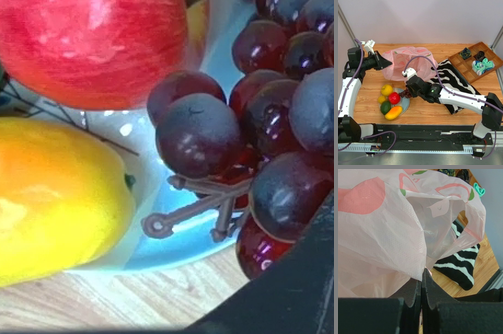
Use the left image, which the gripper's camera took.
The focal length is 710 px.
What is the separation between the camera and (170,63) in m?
0.253

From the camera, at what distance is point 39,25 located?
9.56 inches

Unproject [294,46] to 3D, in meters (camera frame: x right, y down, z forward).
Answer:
(0.033, -0.032, 0.184)

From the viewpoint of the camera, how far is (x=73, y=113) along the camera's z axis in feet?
1.053

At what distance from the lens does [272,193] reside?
149 mm

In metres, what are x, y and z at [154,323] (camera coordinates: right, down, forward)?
(-0.003, 0.067, 0.321)

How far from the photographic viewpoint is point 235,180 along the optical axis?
0.177 meters

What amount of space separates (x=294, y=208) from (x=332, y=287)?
56 millimetres

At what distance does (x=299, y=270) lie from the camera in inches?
3.84

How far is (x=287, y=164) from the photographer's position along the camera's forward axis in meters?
0.151

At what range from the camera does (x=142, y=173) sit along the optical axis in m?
0.313

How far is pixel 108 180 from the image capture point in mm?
281

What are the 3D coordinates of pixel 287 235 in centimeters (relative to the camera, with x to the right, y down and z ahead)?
(2.5, 1.5, 14.9)

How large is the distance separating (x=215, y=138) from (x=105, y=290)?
0.174m
